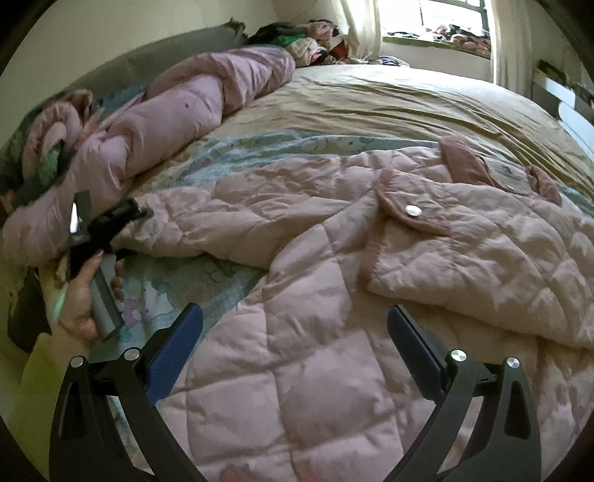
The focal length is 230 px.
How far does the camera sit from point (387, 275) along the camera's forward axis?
161 millimetres

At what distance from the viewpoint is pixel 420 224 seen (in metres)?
0.178

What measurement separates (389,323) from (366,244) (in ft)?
0.361

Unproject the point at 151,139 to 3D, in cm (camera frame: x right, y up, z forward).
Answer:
(-39.8, 28.9, 49.2)

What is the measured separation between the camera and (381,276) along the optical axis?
16.1 cm

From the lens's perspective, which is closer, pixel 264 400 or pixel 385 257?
pixel 264 400

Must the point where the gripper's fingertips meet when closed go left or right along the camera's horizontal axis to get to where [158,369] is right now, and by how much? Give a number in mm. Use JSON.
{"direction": "left", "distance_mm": 51}

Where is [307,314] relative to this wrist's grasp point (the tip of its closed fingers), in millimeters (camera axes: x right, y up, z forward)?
(8, -18, 38)

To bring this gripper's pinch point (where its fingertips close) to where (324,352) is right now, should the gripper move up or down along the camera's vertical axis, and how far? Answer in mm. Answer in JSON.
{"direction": "down", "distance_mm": 40}

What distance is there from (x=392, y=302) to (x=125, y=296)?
0.345 meters

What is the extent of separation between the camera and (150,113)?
468 millimetres

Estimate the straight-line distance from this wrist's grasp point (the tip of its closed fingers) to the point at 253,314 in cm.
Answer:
6.1

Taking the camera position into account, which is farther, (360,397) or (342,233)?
(342,233)

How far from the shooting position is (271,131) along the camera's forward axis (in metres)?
0.508

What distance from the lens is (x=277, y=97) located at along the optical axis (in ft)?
2.459

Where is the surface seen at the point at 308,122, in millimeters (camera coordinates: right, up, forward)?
(33, 287, 490)

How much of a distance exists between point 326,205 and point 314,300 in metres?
0.108

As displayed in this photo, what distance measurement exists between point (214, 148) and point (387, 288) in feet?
1.657

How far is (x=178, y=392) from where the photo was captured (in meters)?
0.134

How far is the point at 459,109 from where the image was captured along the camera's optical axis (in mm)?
427

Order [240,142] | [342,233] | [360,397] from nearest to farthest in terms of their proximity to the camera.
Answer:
1. [360,397]
2. [342,233]
3. [240,142]

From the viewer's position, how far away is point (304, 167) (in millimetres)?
291

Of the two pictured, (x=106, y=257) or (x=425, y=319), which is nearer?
(x=425, y=319)

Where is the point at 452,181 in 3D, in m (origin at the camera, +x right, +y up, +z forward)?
(0.195, 0.076, 0.226)

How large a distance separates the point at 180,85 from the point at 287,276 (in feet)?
2.438

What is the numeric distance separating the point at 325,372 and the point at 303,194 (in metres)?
0.194

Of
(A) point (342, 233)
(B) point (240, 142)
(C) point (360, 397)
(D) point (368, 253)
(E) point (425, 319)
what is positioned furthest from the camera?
(B) point (240, 142)
